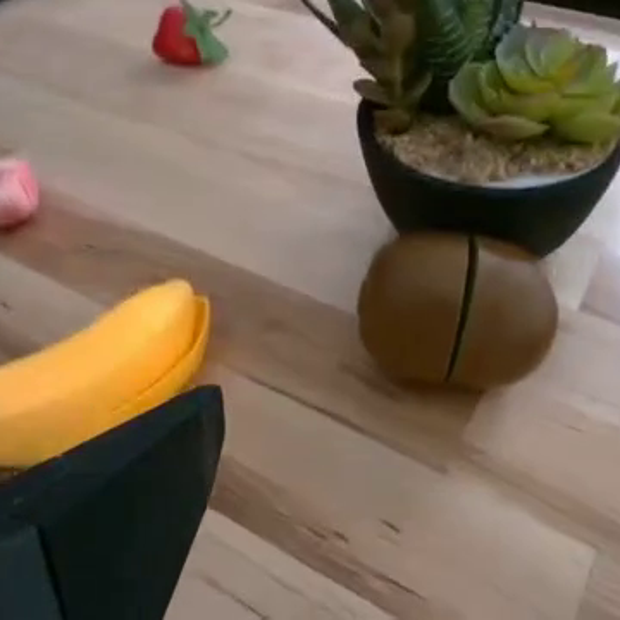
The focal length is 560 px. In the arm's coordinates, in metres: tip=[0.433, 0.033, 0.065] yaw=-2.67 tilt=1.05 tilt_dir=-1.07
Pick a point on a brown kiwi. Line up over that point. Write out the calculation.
Brown kiwi: pixel (458, 310)
Spot straight below the gripper: (432, 535)
Error right in the picture ≈ 0.010 m
Error up in the picture ≈ 0.053 m
Picture right, in the arm's axes = (cos(yaw), sin(yaw)) = (cos(-2.67), sin(-2.67)) = (-0.891, -0.454)
Picture up, in the arm's axes = (-sin(yaw), cos(yaw)) = (0.454, -0.891)
Move = error right * picture right + error up * picture up = 0.010 * (-0.891, -0.454) + 0.053 * (0.454, -0.891) = (0.015, -0.052) m
Target = tip + move = (0.433, 0.033) + (0.015, -0.052) = (0.448, -0.019) m
Distance to move = sqrt(0.015^2 + (-0.052)^2) = 0.054 m
Lined up to begin with (within 0.02 m)? 0.054 >= 0.02, so no
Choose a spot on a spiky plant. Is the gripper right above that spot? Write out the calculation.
Spiky plant: pixel (531, 93)
Spot straight below the gripper: (432, 535)
Error right in the picture ≈ 0.037 m
Error up in the picture ≈ 0.117 m
Picture right, in the arm's axes = (cos(yaw), sin(yaw)) = (cos(-2.67), sin(-2.67)) = (-0.891, -0.454)
Picture up, in the arm's axes = (-sin(yaw), cos(yaw)) = (0.454, -0.891)
Move = error right * picture right + error up * picture up = 0.037 * (-0.891, -0.454) + 0.117 * (0.454, -0.891) = (0.020, -0.121) m
Target = tip + move = (0.433, 0.033) + (0.020, -0.121) = (0.453, -0.088) m
Distance to move = sqrt(0.020^2 + (-0.121)^2) = 0.123 m
Lined up (within 0.02 m)? 0.123 >= 0.02, so no
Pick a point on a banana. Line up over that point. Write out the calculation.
Banana: pixel (6, 419)
Spot straight below the gripper: (432, 535)
Error right in the picture ≈ -0.125 m
Error up in the picture ≈ 0.026 m
Picture right, in the arm's axes = (cos(yaw), sin(yaw)) = (cos(-2.67), sin(-2.67)) = (-0.891, -0.454)
Picture up, in the arm's axes = (-sin(yaw), cos(yaw)) = (0.454, -0.891)
Move = error right * picture right + error up * picture up = -0.125 * (-0.891, -0.454) + 0.026 * (0.454, -0.891) = (0.123, 0.034) m
Target = tip + move = (0.433, 0.033) + (0.123, 0.034) = (0.556, 0.067) m
Distance to move = sqrt(0.123^2 + 0.034^2) = 0.128 m
Lined up to begin with (within 0.02 m)? 0.128 >= 0.02, so no
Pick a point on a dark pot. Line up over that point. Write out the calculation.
Dark pot: pixel (531, 216)
Spot straight below the gripper: (432, 535)
Error right in the picture ≈ 0.037 m
Error up in the picture ≈ 0.088 m
Picture right, in the arm's axes = (cos(yaw), sin(yaw)) = (cos(-2.67), sin(-2.67)) = (-0.891, -0.454)
Picture up, in the arm's axes = (-sin(yaw), cos(yaw)) = (0.454, -0.891)
Move = error right * picture right + error up * picture up = 0.037 * (-0.891, -0.454) + 0.088 * (0.454, -0.891) = (0.007, -0.095) m
Target = tip + move = (0.433, 0.033) + (0.007, -0.095) = (0.440, -0.062) m
Distance to move = sqrt(0.007^2 + (-0.095)^2) = 0.095 m
Lined up to begin with (within 0.02 m)? 0.095 >= 0.02, so no
